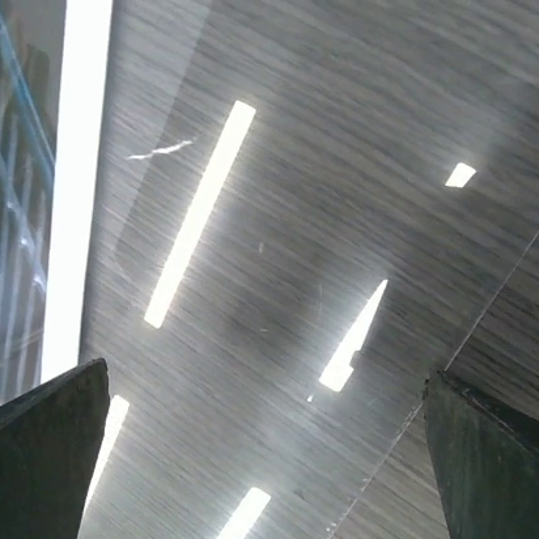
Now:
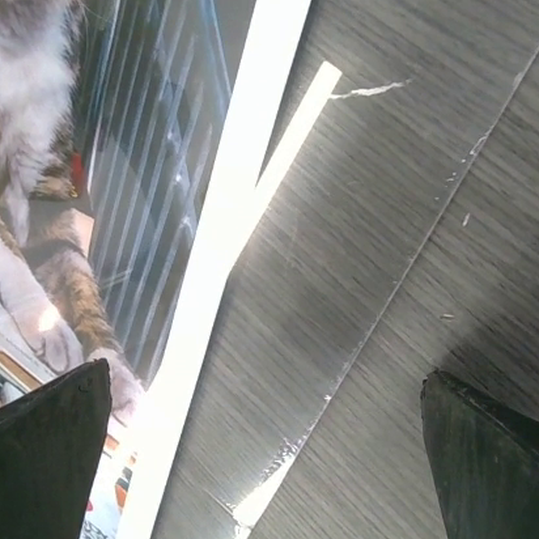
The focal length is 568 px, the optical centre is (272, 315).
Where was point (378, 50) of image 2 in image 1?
[166, 115]
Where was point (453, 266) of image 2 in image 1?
[258, 287]
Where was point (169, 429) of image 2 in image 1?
hidden
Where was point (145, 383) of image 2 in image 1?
hidden
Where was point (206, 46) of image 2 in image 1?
[27, 123]
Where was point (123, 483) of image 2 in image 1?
hidden
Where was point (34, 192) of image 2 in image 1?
out of view
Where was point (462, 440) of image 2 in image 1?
on the gripper
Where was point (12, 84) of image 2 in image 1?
out of view
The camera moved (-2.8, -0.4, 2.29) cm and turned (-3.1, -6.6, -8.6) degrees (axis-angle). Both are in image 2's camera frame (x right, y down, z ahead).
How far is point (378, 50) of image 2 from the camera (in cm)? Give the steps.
Same point in image 1: (166, 115)
Lens distortion: small
Corrected for the turn = (166, 115) rotated by (3.1, 6.6, 8.6) degrees = (264, 73)
Shift in x = 264 - 378 = -114 px
Pixels from centre = 264 - 272 = -8 px
Depth = (focal length * move right - pixels from centre * move ahead) / shift = (568 * (-2.8) - (-8) * 2.29) / (-114) = (-1590.4 - (-18.32)) / (-114) = -1572.08 / (-114) = 13.8 cm
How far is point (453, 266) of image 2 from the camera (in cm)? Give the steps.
Same point in image 1: (258, 287)
Lens distortion: small
Corrected for the turn = (258, 287) rotated by (3.1, 6.6, 8.6) degrees = (330, 259)
Shift in x = 330 - 453 = -123 px
Pixels from centre = 330 - 272 = 58 px
Depth = (focal length * move right - pixels from centre * move ahead) / shift = (568 * (-2.8) - 58 * 2.29) / (-123) = (-1590.4 - 132.82) / (-123) = -1723.22 / (-123) = 14.0 cm
